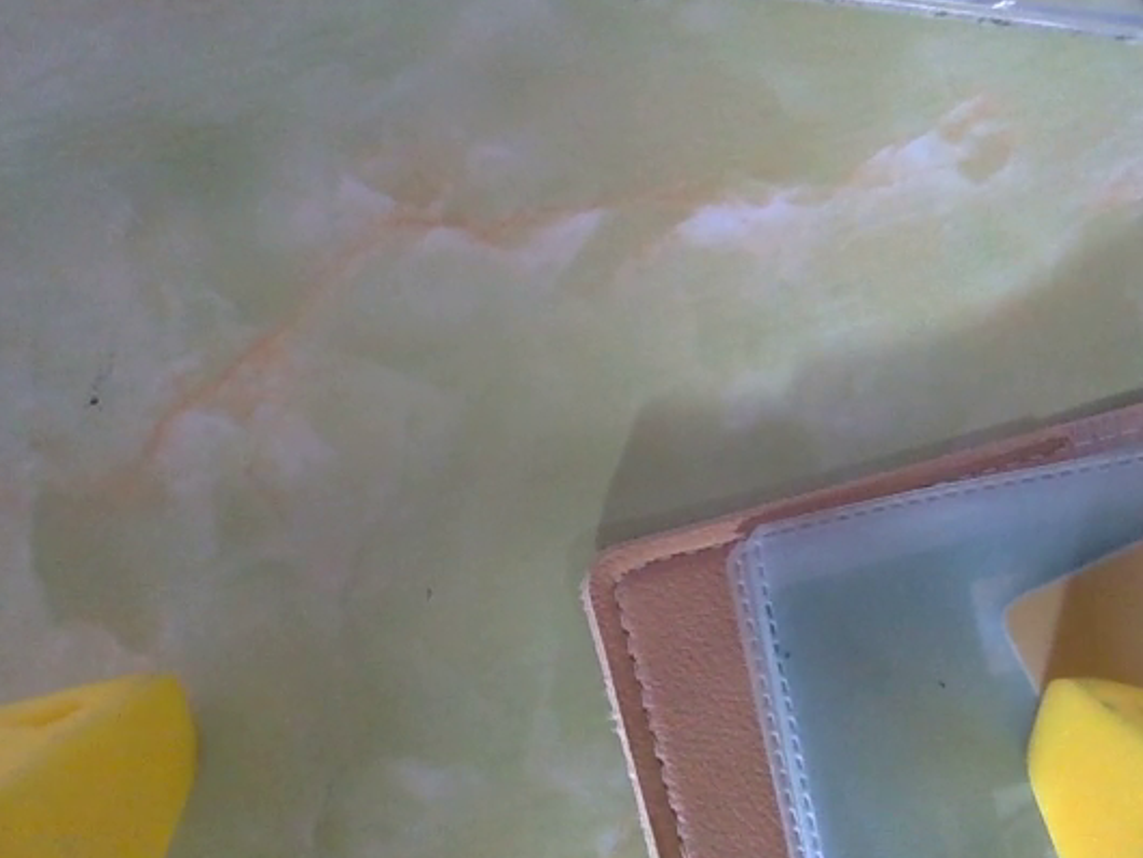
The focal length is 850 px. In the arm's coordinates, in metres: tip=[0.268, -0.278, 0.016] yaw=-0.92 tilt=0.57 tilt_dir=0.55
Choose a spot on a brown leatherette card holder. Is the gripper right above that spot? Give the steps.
Brown leatherette card holder: pixel (658, 602)
Going straight down, the gripper lands at: (607, 661)
Offset right in the picture ≈ 0.006 m
Offset up in the picture ≈ 0.006 m
Picture right, in the arm's axes = (cos(yaw), sin(yaw)) = (cos(-0.92), sin(-0.92)) = (0.606, -0.796)
Picture up, in the arm's axes = (-sin(yaw), cos(yaw)) = (0.796, 0.606)
Move = offset right × picture right + offset up × picture up = 0.006 × (0.606, -0.796) + 0.006 × (0.796, 0.606) = (0.008, -0.001) m
Goal = tip + move = (0.268, -0.278) + (0.008, -0.001) = (0.276, -0.279) m
Length of the move = √(0.008² + (-0.001)²) = 0.008 m
Lined up (within 0.02 m)? 0.008 < 0.02, so yes
